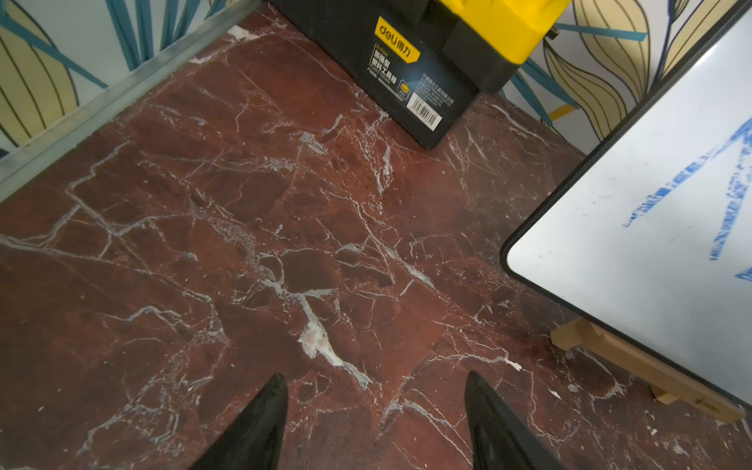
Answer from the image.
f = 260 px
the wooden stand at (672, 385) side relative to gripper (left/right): right
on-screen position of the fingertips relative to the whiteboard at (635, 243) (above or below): below
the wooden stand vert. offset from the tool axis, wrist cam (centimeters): down 15.0
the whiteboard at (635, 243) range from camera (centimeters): 20.6
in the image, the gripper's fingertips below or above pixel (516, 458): above
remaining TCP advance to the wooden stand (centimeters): 10.2
